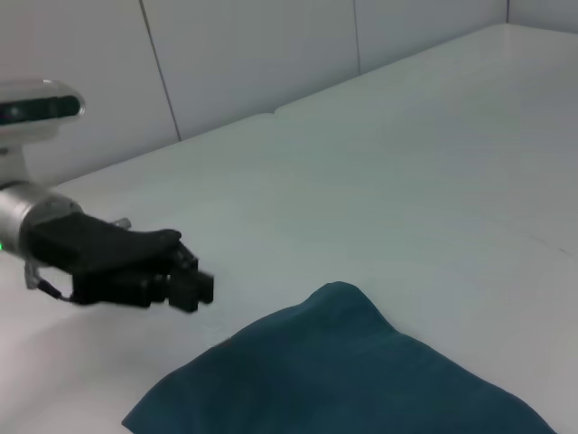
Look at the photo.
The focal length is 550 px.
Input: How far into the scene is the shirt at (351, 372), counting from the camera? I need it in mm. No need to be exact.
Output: 440 mm.
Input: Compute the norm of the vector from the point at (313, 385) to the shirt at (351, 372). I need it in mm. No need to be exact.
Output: 33 mm.
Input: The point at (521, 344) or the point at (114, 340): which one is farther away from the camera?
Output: The point at (114, 340).
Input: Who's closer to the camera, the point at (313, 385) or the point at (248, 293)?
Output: The point at (313, 385).
